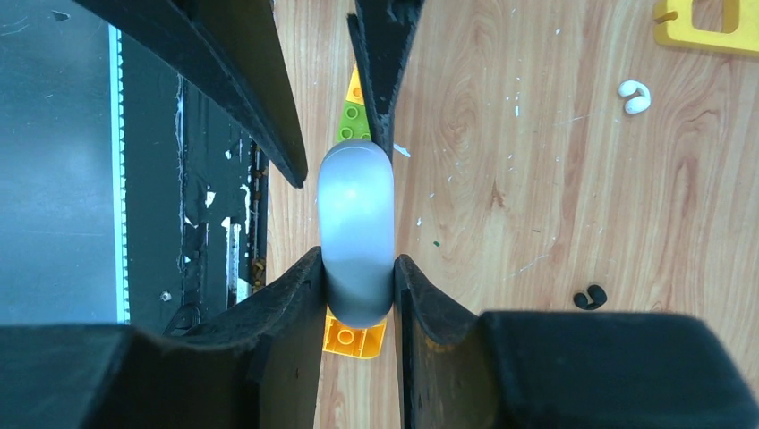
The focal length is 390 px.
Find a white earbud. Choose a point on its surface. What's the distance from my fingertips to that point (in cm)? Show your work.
Where the fingertips would meet: pixel (360, 259), depth ≈ 14.9 cm
White earbud: pixel (634, 95), depth ≈ 31.5 cm
Ahead = object depth − fingertip depth = 31.5 − 14.9 = 16.6 cm
Right of the fingertips ≈ 22.0 cm
Down from the fingertips ≈ -11.5 cm
Distance = √(ahead² + right² + down²) = √(16.6² + 22.0² + (-11.5)²) = 29.9 cm
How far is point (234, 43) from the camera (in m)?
0.10
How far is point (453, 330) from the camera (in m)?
0.07
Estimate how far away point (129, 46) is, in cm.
33.0
